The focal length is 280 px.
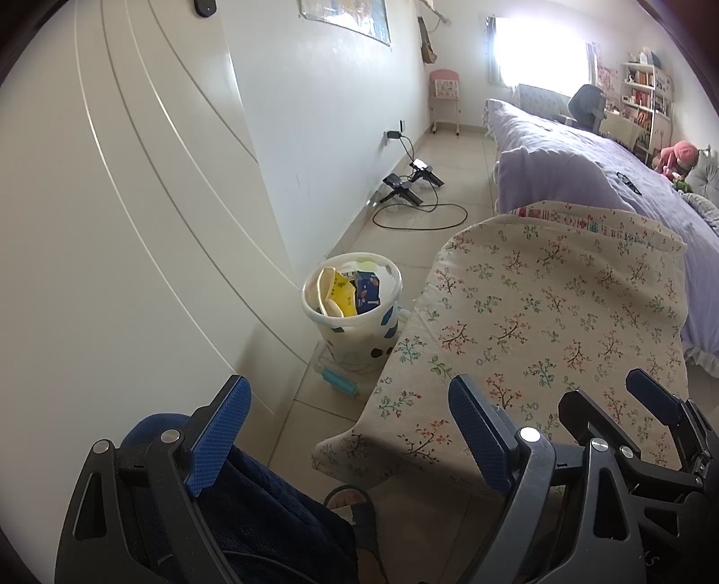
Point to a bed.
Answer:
(575,152)

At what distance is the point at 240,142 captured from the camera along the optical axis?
1.021ft

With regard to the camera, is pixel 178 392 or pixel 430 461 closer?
pixel 430 461

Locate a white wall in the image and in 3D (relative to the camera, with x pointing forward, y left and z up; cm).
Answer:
[323,112], at (74.9, 9.4, 62.9)

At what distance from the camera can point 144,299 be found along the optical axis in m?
0.25

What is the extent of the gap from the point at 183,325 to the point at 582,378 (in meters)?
0.57

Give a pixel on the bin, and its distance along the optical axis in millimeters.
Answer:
(355, 332), 467 millimeters

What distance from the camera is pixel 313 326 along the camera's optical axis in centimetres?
77.1

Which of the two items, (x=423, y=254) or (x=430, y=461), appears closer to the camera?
(x=430, y=461)

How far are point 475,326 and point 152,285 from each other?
1.461 feet

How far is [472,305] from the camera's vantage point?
42.5 cm

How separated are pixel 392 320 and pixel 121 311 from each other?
41.9cm

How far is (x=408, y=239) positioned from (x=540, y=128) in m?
0.84

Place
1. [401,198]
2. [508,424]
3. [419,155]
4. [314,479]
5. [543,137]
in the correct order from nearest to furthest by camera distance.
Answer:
[508,424] → [314,479] → [543,137] → [401,198] → [419,155]

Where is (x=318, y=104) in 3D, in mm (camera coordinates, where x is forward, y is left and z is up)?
(712, 106, 634)

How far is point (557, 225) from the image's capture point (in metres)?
0.40

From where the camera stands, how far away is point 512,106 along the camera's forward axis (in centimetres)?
119.6

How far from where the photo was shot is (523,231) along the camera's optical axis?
1.489 ft

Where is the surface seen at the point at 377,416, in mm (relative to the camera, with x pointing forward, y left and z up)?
(325, -32, -142)

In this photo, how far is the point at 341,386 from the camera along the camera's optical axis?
59.7 cm
